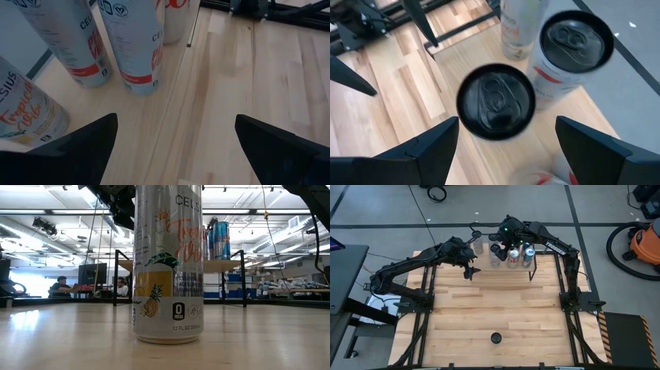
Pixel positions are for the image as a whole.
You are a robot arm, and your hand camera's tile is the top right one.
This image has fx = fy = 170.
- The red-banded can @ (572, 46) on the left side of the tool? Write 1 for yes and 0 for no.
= 0
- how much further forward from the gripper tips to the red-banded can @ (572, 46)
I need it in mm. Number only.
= 32
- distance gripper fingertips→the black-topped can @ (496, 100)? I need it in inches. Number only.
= 0.7
